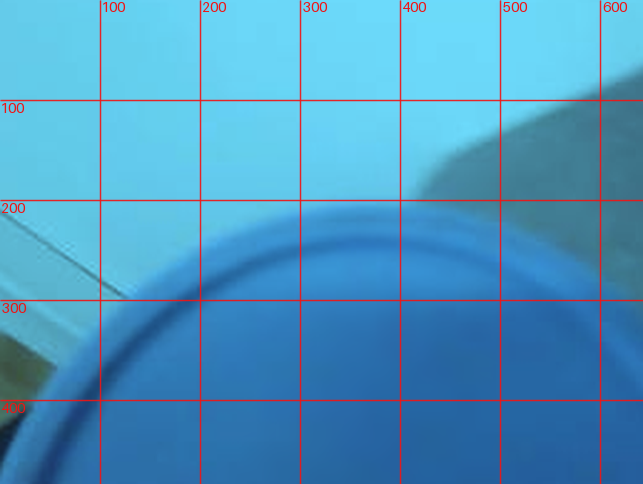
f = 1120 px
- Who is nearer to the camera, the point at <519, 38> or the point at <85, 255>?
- the point at <519, 38>
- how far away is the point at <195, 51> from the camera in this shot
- 119.3 centimeters
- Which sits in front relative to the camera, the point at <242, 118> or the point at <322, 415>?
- the point at <322, 415>
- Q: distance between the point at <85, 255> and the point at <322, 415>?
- 174.6 centimeters
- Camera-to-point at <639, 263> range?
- 68.2 centimeters
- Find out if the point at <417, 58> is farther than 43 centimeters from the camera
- yes
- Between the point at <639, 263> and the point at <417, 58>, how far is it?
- 37.9 centimeters
